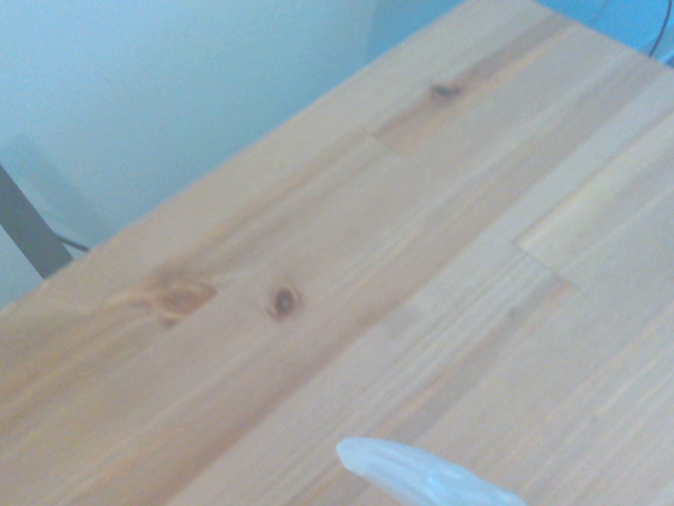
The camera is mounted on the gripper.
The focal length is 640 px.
Between the point at (185, 359) and the point at (310, 216), which is nearer the lens? -> point at (185, 359)
what is distance between the point at (518, 15) and the point at (185, 359)
(in m) Number only. -> 0.368
How far is the point at (372, 238) away from the point at (352, 291), in m? Number only. -> 0.041
Along the viewing direction, how far away is the point at (145, 137), in m? Number only. -> 0.699
Find the distance between the point at (233, 101) and the camera. (in m) Number only. -> 0.743
